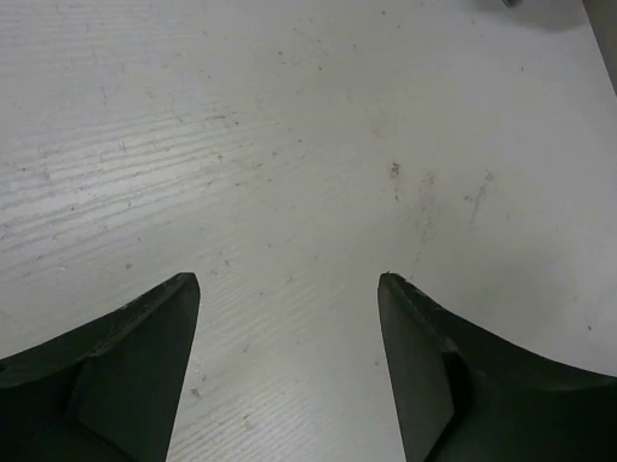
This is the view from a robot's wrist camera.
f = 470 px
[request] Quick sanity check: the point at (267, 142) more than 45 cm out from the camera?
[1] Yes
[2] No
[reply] 2
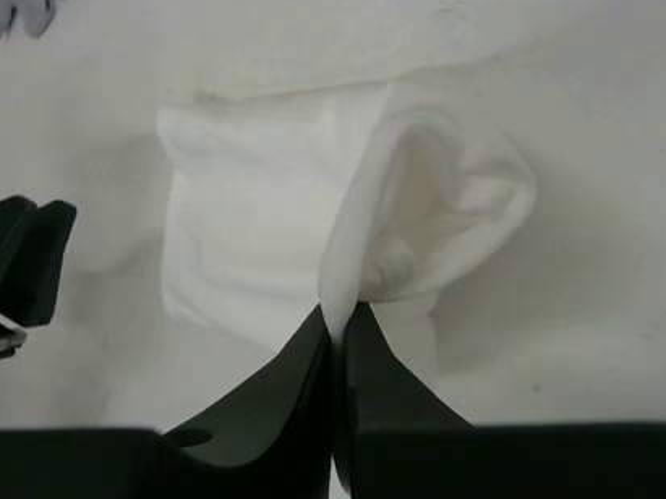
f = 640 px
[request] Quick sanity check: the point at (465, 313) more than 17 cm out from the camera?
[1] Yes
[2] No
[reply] 1
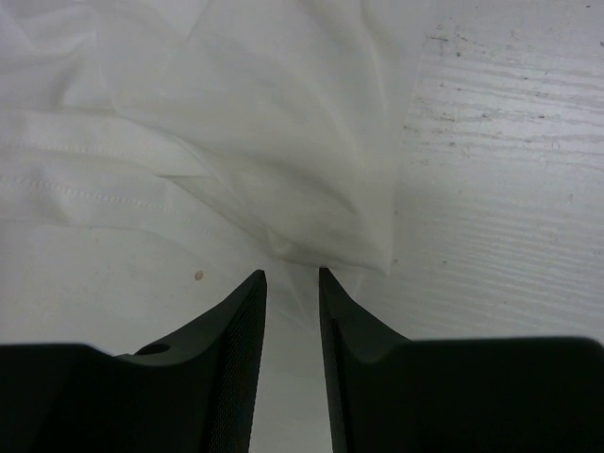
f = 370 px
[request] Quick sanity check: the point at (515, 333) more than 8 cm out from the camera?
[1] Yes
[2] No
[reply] 1
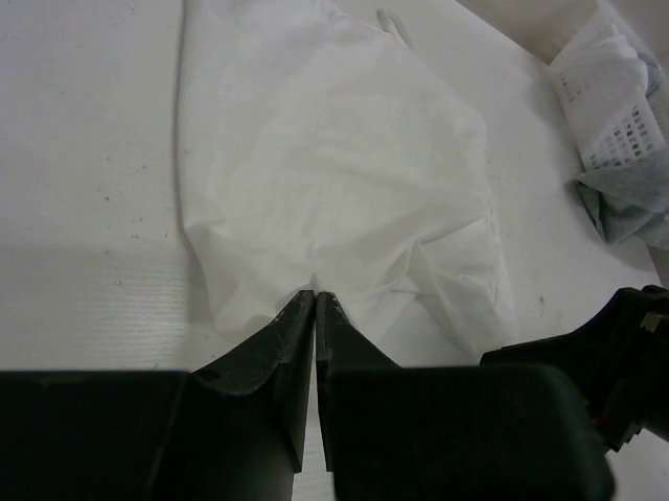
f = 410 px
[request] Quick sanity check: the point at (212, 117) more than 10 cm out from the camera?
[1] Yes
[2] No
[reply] 1
